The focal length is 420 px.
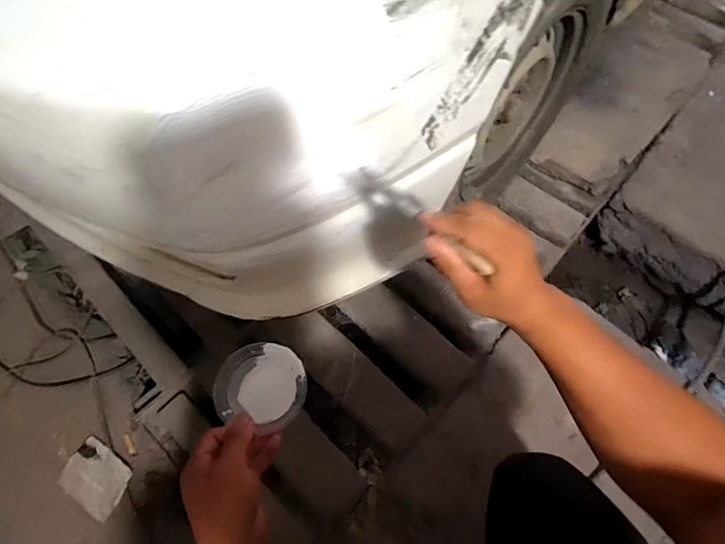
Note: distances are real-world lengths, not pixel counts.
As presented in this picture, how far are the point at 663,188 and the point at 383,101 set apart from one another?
114.5 centimetres

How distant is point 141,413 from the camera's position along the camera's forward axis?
0.890 metres

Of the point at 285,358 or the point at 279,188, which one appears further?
the point at 285,358

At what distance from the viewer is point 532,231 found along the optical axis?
3.691ft

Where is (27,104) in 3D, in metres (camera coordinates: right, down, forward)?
(-0.241, -0.121, 0.312)

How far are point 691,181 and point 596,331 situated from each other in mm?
1132

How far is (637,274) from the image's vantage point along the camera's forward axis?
4.157ft

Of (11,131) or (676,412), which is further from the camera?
(11,131)

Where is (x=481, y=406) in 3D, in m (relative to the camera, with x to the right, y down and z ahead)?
(0.240, 0.270, 0.835)

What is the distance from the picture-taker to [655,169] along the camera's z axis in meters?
1.208

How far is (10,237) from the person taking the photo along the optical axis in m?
1.182

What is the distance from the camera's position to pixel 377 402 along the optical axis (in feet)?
2.823

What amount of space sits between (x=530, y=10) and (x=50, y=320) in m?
1.175

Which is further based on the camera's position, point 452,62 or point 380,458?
point 380,458

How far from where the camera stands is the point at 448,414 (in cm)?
84.6

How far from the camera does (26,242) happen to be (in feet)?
3.910

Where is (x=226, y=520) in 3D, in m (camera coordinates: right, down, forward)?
(-0.111, 0.205, 0.353)

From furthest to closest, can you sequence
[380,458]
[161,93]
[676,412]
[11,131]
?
1. [380,458]
2. [11,131]
3. [676,412]
4. [161,93]

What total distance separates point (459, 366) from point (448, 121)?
581 millimetres

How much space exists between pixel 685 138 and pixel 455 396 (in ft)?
3.729

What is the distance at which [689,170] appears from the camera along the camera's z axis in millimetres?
1192

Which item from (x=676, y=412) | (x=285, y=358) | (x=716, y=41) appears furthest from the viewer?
(x=716, y=41)

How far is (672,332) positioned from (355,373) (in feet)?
3.104
